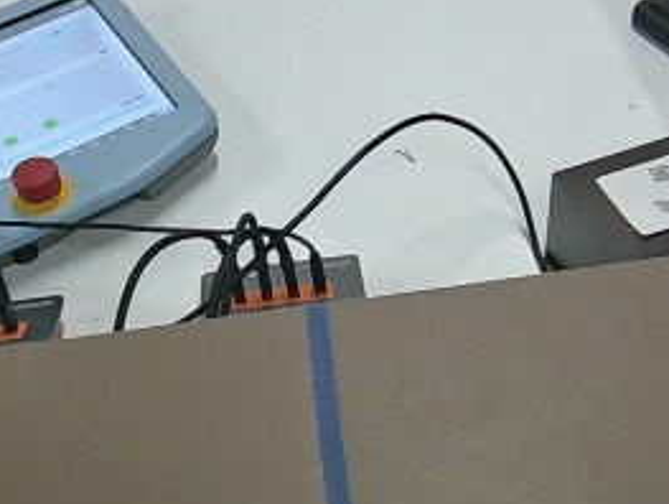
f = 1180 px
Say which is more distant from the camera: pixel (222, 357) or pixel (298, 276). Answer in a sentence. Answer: For pixel (222, 357) versus pixel (298, 276), the deeper object is pixel (298, 276).
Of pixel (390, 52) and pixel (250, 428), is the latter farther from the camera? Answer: No.
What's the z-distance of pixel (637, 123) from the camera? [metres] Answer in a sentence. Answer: From where the picture was taken, pixel (637, 123) is about 0.767 m away.
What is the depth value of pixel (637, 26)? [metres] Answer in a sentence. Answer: Pixel (637, 26) sits 0.833 m from the camera.
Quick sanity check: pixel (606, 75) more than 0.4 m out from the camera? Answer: Yes.
